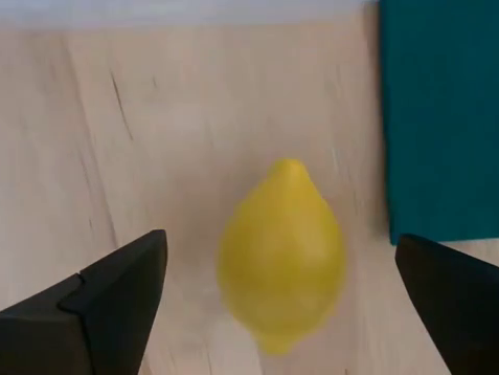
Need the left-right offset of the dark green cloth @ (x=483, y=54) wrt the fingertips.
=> Around 7.8 cm right.
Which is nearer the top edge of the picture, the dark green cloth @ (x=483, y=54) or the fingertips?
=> The dark green cloth @ (x=483, y=54) is closer to the top edge than the fingertips.
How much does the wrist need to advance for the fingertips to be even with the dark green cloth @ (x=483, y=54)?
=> Estimated 4.1 cm.
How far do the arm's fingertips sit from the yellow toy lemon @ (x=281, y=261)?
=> That's about 0.7 cm.
